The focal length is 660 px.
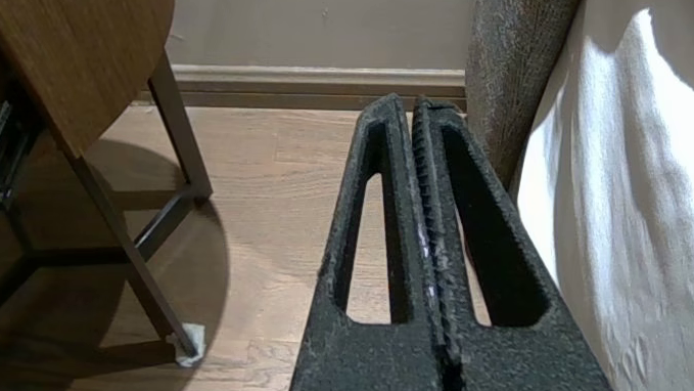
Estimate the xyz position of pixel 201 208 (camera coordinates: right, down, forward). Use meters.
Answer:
(-0.244, 0.020, 1.098)

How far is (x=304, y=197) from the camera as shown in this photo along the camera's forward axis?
1.10 meters

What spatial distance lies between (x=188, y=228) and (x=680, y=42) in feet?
2.91

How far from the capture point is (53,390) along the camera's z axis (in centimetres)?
90.4

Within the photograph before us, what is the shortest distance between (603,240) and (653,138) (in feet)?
0.26

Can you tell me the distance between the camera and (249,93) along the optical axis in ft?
3.92

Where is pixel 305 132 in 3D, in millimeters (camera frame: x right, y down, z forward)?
(-77, -117, 1197)

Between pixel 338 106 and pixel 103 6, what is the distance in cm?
83.8

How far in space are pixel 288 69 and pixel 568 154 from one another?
0.76m

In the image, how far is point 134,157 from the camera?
1.14 m

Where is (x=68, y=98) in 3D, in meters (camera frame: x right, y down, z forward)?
(-0.164, -0.057, 0.378)

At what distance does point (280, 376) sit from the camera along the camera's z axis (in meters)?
0.90

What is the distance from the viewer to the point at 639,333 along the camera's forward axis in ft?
1.13

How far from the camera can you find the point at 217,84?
1175 millimetres

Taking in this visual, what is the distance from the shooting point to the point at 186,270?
1020 millimetres

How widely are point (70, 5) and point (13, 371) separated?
2.424ft

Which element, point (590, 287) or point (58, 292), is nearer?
point (590, 287)

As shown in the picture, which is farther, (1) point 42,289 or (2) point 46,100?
(1) point 42,289

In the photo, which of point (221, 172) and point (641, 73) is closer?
point (641, 73)

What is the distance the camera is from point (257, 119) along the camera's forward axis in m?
1.23

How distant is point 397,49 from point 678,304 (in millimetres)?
775
